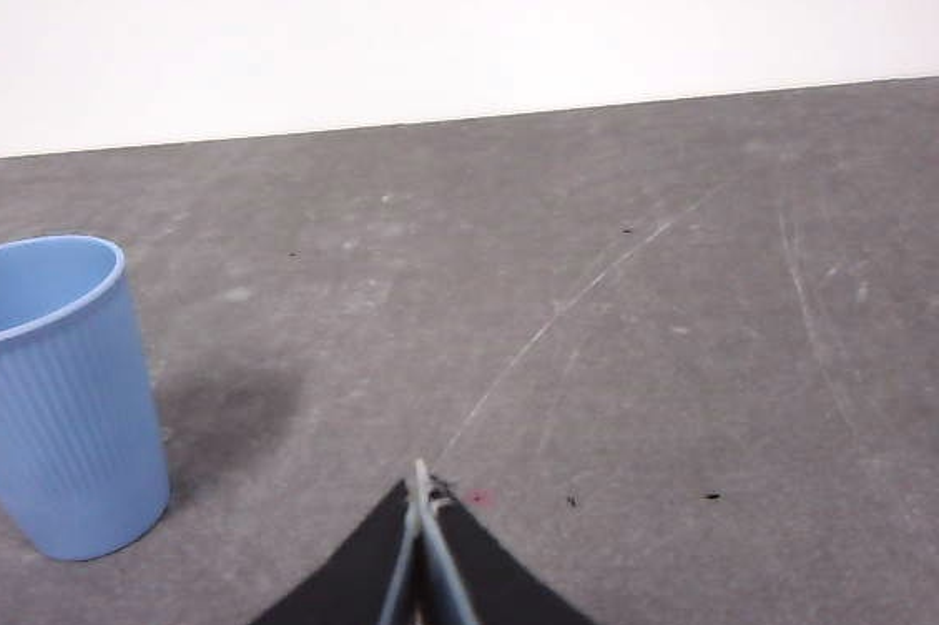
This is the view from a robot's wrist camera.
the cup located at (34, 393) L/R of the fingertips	left
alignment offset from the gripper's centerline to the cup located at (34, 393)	left: 0.125 meters, down: 0.028 meters
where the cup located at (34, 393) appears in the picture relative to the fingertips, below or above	above
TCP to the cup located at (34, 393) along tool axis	0.108 meters
